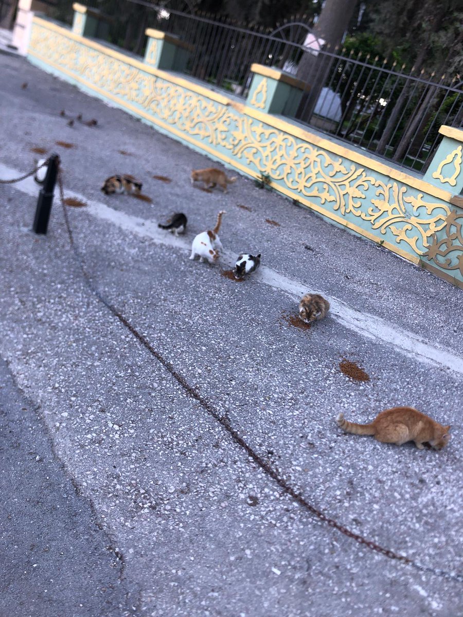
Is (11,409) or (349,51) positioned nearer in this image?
(11,409)

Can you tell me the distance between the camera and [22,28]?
15648 millimetres

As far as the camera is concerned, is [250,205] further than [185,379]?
Yes

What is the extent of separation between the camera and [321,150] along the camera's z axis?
25.2ft

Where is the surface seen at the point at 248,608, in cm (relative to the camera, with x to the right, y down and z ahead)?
(9, 156, 253)

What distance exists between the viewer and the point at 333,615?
249 cm

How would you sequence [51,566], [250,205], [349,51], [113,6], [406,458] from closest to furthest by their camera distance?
1. [51,566]
2. [406,458]
3. [250,205]
4. [349,51]
5. [113,6]

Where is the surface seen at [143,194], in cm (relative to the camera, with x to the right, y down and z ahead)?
(-133, -173, 737)

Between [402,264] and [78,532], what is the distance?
529 cm

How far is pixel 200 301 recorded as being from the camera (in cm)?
509

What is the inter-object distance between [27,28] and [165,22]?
16.0 feet

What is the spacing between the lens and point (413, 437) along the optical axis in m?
3.48

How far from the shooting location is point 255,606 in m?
2.54

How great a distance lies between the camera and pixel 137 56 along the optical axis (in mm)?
12781

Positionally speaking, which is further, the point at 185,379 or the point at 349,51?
the point at 349,51

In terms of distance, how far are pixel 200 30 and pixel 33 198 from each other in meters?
7.29

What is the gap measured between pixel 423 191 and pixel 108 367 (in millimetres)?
4713

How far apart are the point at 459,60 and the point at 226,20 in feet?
17.2

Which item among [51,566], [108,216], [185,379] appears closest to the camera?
[51,566]

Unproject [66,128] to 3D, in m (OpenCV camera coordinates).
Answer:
(-3.30, -3.60, 9.75)

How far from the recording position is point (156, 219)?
6660 mm

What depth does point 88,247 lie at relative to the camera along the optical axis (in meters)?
5.78

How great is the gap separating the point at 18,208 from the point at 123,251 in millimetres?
1640
